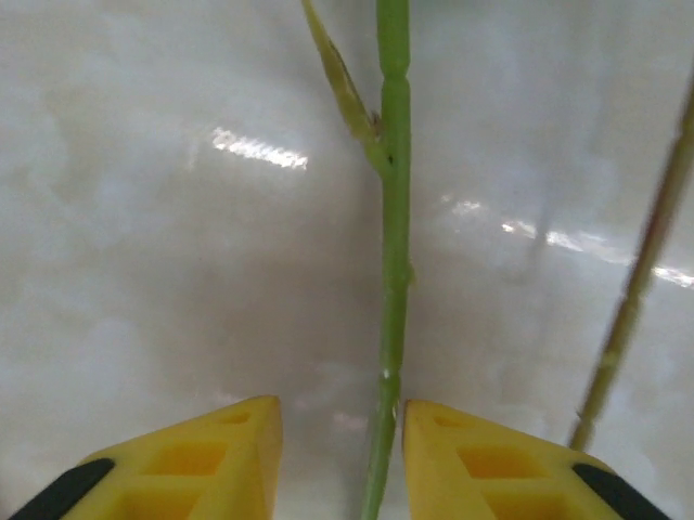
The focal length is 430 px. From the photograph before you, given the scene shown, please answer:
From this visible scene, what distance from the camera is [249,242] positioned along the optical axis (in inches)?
3.41

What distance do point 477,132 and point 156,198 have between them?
63 millimetres

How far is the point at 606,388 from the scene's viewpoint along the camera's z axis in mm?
95

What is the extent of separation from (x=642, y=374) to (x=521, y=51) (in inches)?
2.89

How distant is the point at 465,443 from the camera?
0.071 meters

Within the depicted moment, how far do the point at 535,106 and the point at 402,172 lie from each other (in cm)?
2.6

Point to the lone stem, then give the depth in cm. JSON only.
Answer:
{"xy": [393, 217], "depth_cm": 8.4}

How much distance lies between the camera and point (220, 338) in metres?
0.094

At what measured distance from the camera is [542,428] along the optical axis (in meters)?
0.099

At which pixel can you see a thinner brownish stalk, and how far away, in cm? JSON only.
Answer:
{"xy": [634, 303], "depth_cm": 8.8}

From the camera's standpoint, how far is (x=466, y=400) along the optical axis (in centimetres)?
9.7

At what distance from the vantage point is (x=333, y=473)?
0.106 metres

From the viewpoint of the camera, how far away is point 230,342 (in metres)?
0.095

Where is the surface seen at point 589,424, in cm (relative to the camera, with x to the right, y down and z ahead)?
(5.8, 3.7, 9.8)

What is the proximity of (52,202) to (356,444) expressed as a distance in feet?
0.281

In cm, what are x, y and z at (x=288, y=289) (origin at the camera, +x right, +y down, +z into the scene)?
(-1.1, 0.5, 9.0)
